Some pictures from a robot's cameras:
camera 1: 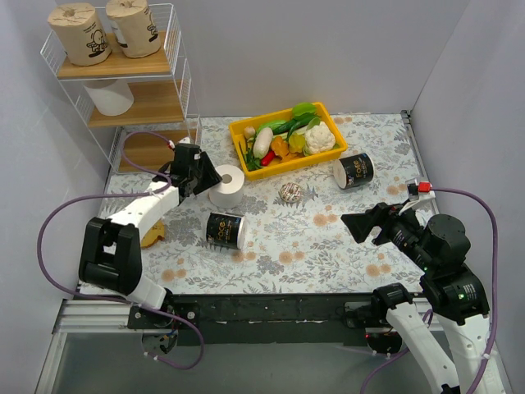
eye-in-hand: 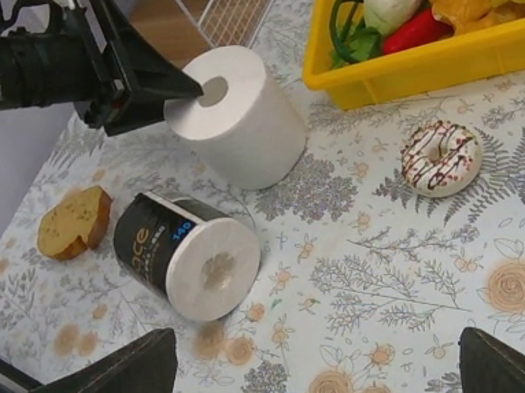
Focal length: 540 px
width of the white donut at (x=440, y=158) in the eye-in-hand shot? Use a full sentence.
The white donut at (x=440, y=158) in the eye-in-hand shot is approximately 6.7 cm in width.
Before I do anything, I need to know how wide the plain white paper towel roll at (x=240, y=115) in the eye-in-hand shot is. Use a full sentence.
Side to side, the width of the plain white paper towel roll at (x=240, y=115) in the eye-in-hand shot is about 10.2 cm.
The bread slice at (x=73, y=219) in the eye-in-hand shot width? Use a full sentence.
From the image, the width of the bread slice at (x=73, y=219) in the eye-in-hand shot is estimated at 10.9 cm.
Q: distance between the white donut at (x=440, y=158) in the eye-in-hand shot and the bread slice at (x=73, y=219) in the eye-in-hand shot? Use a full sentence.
The actual distance between the white donut at (x=440, y=158) in the eye-in-hand shot and the bread slice at (x=73, y=219) in the eye-in-hand shot is close to 47.3 cm.
